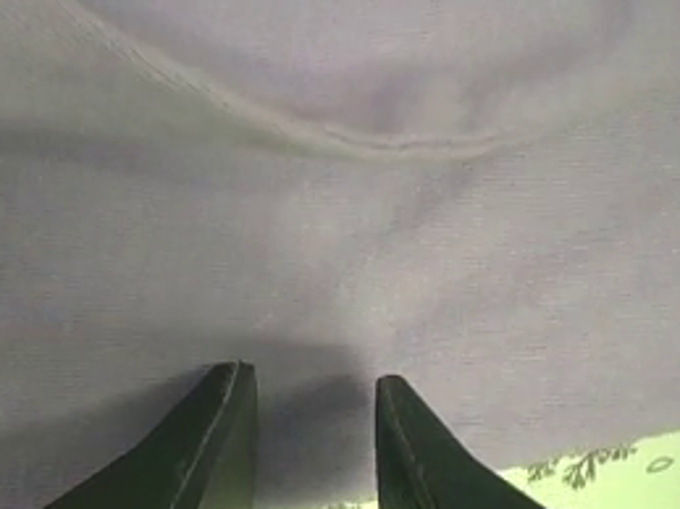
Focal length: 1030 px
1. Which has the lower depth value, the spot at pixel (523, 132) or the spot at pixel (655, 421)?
The spot at pixel (523, 132)
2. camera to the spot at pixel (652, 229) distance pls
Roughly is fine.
7in
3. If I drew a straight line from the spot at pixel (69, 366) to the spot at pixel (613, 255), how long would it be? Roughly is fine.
4in
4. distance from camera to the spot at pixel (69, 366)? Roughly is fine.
5in
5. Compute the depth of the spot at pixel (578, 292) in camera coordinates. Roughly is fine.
7in
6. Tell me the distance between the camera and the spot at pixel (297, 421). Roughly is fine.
6in
